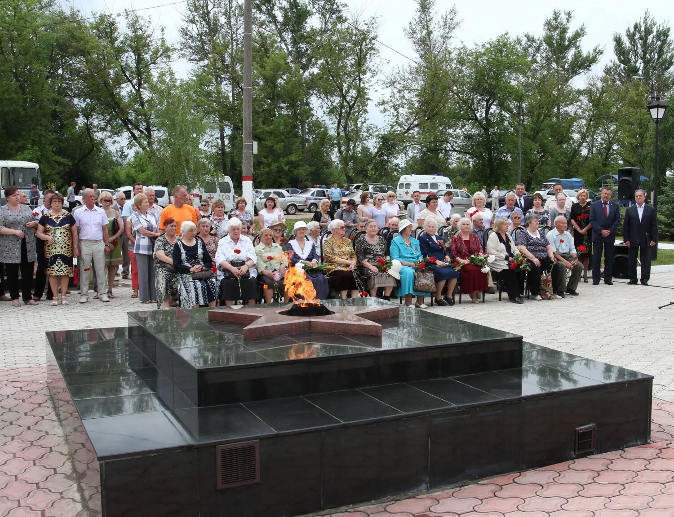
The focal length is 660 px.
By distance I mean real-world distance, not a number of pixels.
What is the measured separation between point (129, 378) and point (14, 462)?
38.5 inches

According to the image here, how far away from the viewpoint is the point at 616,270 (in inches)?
541

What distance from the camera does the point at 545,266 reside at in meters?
11.4

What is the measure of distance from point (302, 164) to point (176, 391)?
39.6 meters

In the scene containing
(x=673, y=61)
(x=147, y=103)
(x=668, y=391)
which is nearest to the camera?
(x=668, y=391)

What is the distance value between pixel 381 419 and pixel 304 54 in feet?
147

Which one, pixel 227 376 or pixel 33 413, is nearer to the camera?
pixel 227 376

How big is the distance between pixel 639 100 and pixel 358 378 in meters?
52.6

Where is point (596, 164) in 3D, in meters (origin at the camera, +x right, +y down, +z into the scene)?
(19.82, -7.19, 50.75)

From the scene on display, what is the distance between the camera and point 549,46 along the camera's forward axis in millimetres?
57562

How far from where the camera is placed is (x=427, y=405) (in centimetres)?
421

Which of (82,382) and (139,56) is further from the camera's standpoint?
(139,56)

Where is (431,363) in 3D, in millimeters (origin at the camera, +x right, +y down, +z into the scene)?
(702, 784, 4945)

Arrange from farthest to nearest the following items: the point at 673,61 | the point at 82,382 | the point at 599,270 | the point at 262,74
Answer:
the point at 673,61
the point at 262,74
the point at 599,270
the point at 82,382

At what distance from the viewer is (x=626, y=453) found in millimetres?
4602

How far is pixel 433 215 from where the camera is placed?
37.7ft

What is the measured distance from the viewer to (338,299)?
308 inches

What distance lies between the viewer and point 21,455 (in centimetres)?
449

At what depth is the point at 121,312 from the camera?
9648 millimetres

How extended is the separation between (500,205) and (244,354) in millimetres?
33904

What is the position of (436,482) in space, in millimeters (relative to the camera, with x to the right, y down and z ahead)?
(614, 1374, 4074)

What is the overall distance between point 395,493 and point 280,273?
17.8 ft
